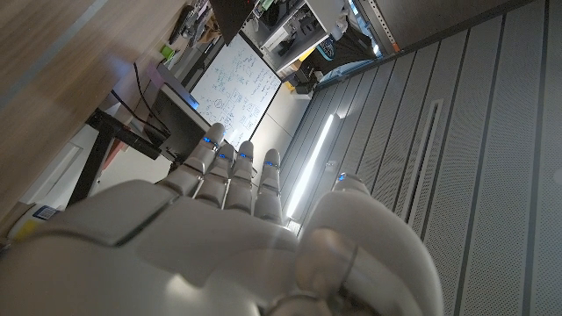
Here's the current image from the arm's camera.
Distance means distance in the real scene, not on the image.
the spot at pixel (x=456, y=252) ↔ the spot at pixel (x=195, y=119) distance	1444 millimeters
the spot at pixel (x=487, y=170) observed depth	1156 millimeters
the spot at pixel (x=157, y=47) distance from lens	668 millimeters
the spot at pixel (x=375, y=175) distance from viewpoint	1676 millimeters
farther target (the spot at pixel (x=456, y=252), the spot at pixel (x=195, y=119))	The spot at pixel (x=456, y=252)
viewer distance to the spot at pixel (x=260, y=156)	2620 millimeters
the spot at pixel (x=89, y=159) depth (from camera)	490 millimeters
